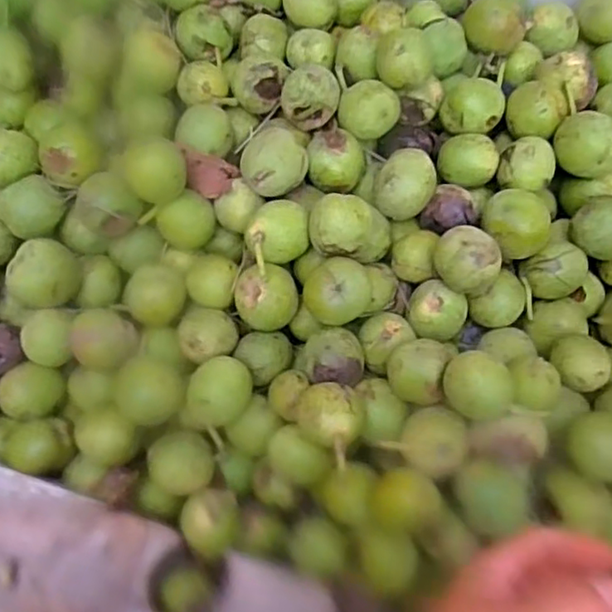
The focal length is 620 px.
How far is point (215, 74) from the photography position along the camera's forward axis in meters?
0.48

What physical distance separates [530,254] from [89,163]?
332 millimetres

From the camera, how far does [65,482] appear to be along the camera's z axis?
447 mm

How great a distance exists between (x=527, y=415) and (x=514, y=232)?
12.6 centimetres

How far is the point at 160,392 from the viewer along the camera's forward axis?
16.78 inches

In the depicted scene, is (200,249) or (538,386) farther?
(200,249)

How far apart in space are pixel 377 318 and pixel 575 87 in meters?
0.24

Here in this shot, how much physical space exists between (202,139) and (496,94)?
23.1 cm

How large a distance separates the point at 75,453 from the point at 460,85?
1.310 feet

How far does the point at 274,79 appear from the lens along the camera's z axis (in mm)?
482

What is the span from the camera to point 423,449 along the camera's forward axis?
404 millimetres

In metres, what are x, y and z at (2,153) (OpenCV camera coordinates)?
(-0.222, -0.112, 0.453)

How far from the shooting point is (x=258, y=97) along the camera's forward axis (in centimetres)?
48.3

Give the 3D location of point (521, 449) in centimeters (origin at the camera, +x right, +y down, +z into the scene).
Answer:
(13.7, 9.1, 39.3)

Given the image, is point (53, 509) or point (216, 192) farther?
point (216, 192)

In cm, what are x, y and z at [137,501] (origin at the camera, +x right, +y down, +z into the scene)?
(-11.7, 13.5, 42.9)

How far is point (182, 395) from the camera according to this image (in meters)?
0.43

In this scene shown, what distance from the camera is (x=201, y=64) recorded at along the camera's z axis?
48.5 cm

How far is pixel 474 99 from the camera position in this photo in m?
0.48

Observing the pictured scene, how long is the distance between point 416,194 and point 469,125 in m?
0.08

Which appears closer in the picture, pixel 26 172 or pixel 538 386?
pixel 538 386
